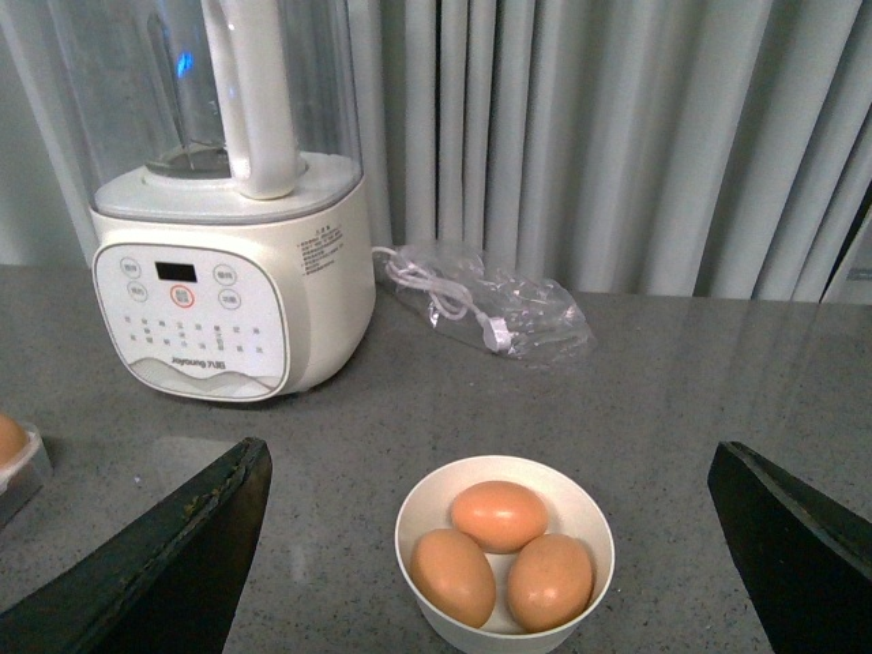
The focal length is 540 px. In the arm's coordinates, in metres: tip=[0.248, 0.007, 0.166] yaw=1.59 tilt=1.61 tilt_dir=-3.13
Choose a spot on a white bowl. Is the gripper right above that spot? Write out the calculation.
White bowl: at (577, 517)
Spot straight below the gripper: below the picture
Gap right in the picture ≈ 0.070 m
Gap up in the picture ≈ 0.155 m
Picture right, in the arm's axes = (cos(yaw), sin(yaw)) = (cos(1.59), sin(1.59)) = (-0.019, 1.000)
Picture up, in the arm's axes = (-sin(yaw), cos(yaw)) = (-1.000, -0.019)
Move = gap right × picture right + gap up × picture up = 0.070 × (-0.019, 1.000) + 0.155 × (-1.000, -0.019) = (-0.156, 0.067) m
Goal = tip + move = (0.248, 0.007) + (-0.156, 0.067) = (0.092, 0.074) m
Distance to move = √((-0.156)² + 0.067²) = 0.170 m
Lined up (within 0.02 m)? 0.170 ≥ 0.02, so no
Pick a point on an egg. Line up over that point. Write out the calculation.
Egg: at (453, 575)
Spot straight below the gripper: below the picture
Gap right in the picture ≈ -0.005 m
Gap up in the picture ≈ 0.112 m
Picture right, in the arm's axes = (cos(yaw), sin(yaw)) = (cos(1.59), sin(1.59)) = (-0.019, 1.000)
Picture up, in the arm's axes = (-sin(yaw), cos(yaw)) = (-1.000, -0.019)
Move = gap right × picture right + gap up × picture up = -0.005 × (-0.019, 1.000) + 0.112 × (-1.000, -0.019) = (-0.112, -0.007) m
Goal = tip + move = (0.248, 0.007) + (-0.112, -0.007) = (0.136, 0.000) m
Distance to move = √((-0.112)² + (-0.007)²) = 0.112 m
Lined up before moving (within 0.02 m)? 0.112 ≥ 0.02, so no
